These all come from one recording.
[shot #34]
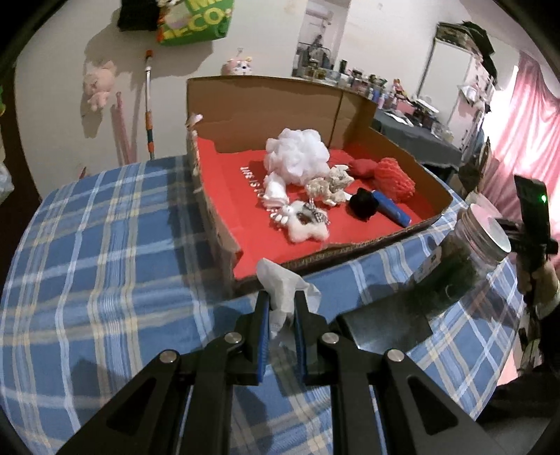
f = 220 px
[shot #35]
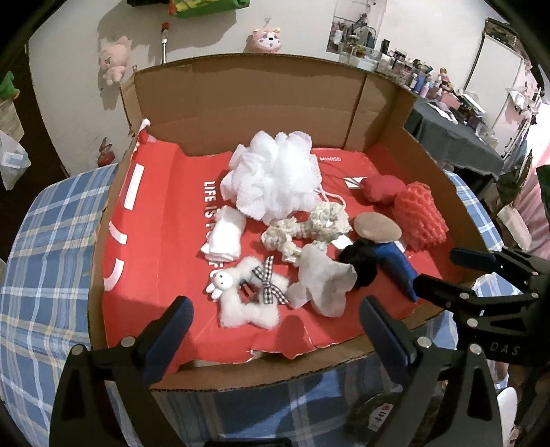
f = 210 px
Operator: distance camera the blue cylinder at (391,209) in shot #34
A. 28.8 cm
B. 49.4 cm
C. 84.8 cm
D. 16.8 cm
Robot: A
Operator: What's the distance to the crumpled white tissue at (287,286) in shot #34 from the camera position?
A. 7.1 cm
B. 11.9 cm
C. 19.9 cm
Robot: B
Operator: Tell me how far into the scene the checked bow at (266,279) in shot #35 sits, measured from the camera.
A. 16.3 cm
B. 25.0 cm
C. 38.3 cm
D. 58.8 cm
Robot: A
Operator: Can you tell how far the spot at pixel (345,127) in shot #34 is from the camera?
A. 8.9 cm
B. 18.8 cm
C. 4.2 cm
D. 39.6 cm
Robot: D
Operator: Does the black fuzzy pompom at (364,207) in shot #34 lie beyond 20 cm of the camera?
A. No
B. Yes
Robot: B
